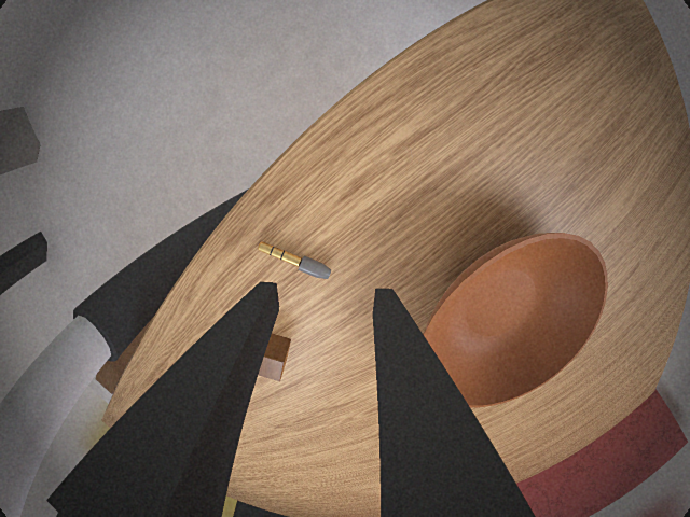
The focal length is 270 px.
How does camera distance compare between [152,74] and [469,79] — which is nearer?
[469,79]

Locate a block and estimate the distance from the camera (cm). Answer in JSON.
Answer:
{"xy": [275, 358], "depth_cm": 18.6}

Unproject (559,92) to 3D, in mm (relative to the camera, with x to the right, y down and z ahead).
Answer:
(142, -111, 110)

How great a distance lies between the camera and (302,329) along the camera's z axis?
8.01 inches

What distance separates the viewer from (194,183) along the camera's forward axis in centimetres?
93.9

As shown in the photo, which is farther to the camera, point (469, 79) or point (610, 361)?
point (610, 361)

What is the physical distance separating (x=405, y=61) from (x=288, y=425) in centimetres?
37.6

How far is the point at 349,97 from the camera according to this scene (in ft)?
0.424

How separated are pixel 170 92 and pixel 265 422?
46.30 inches

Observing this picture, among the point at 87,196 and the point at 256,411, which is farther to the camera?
the point at 87,196

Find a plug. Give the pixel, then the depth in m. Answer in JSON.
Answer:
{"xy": [304, 264], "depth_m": 0.166}

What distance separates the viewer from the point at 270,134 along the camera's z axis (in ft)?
2.786

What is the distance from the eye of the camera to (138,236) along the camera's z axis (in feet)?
3.487

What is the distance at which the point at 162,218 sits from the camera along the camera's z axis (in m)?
1.013

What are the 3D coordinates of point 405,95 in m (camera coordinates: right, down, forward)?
(0.034, -0.091, 0.126)

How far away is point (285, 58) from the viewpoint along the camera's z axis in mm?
722

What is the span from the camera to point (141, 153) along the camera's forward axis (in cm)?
87.7

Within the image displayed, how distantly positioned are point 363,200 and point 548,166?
13.0 cm

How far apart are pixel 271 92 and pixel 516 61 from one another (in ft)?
2.935

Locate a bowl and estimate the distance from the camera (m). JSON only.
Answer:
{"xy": [519, 316], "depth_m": 0.184}
